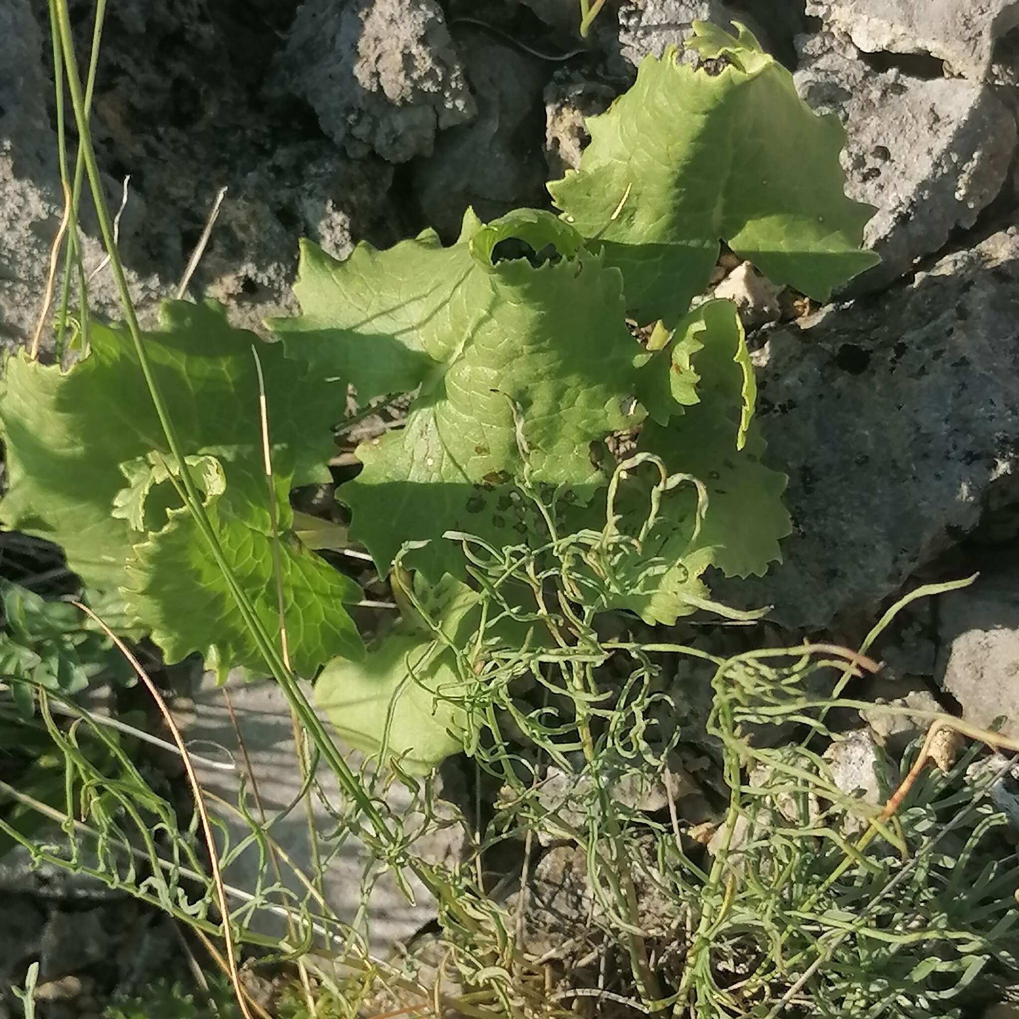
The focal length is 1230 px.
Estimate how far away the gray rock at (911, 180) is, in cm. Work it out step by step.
Edge pixels: (848, 57), (848, 298)
True size: about 5.9 cm
Size in the image = 298 - 57 = 241 px
Distance = focal length * true size / size in the image = 1230 * 5.9 / 241 = 30.1 cm
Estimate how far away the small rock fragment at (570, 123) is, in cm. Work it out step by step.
Edge pixels: (602, 83), (551, 177)
True size: about 2.8 cm
Size in the image = sqrt((602 - 551)^2 + (177 - 83)^2) = 107 px
Distance = focal length * true size / size in the image = 1230 * 2.8 / 107 = 32.2 cm
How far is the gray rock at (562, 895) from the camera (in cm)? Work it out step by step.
Edge pixels: (567, 845), (554, 958)
True size: about 2.8 cm
Size in the image = sqrt((567 - 554)^2 + (958 - 845)^2) = 114 px
Distance = focal length * true size / size in the image = 1230 * 2.8 / 114 = 30.2 cm
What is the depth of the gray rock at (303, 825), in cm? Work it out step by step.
Edge pixels: (181, 727), (436, 900)
True size: about 8.0 cm
Size in the image = sqrt((436 - 181)^2 + (900 - 727)^2) = 308 px
Distance = focal length * true size / size in the image = 1230 * 8.0 / 308 = 31.9 cm
